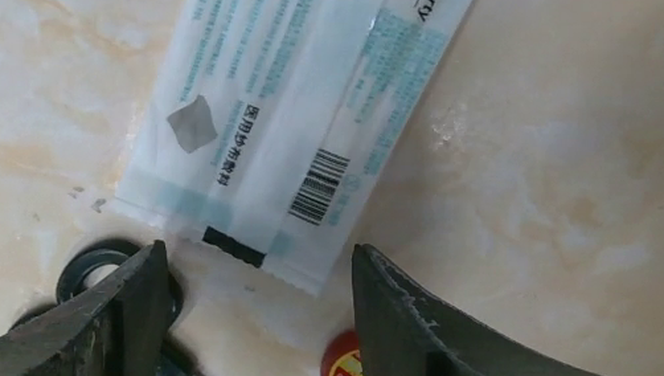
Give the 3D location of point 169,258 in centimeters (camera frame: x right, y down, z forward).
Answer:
(-4.5, 1.9, 15.3)

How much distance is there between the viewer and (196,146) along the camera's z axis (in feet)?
0.47

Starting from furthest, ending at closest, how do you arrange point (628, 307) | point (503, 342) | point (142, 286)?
point (628, 307) → point (142, 286) → point (503, 342)

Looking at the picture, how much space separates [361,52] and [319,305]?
0.07 m

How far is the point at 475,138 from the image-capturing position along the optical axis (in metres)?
0.14

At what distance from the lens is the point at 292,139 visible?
141mm

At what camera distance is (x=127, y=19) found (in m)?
0.13

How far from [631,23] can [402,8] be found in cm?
5.0

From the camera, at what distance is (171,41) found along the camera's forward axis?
13.2 centimetres

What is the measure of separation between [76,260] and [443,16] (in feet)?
0.38

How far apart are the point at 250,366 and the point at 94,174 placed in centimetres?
7.1

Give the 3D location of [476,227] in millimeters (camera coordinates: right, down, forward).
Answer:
(36, 10, 150)

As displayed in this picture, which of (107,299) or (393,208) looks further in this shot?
(393,208)

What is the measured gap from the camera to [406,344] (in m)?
0.09

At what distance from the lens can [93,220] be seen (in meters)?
0.15

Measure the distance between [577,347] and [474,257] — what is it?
0.04 meters

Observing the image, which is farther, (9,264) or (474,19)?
(9,264)

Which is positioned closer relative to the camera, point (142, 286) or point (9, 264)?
point (142, 286)

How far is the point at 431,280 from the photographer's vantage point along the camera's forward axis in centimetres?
15.6

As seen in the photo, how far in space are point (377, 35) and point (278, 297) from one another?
74 mm

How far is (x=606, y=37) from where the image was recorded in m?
0.13

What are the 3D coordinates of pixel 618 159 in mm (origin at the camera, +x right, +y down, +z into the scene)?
(68, -7, 143)

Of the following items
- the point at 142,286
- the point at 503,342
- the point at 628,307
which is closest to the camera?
the point at 503,342
